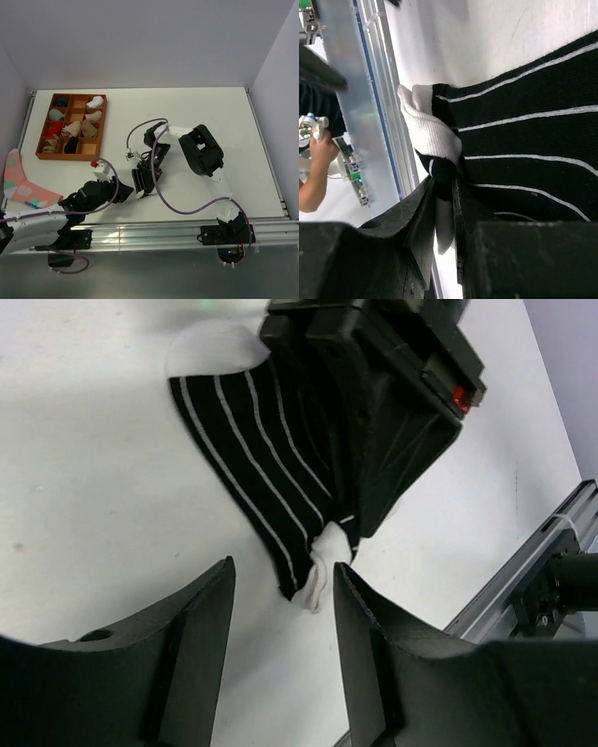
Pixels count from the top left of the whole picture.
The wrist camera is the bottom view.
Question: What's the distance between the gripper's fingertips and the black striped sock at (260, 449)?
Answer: The black striped sock at (260, 449) is 8 centimeters away.

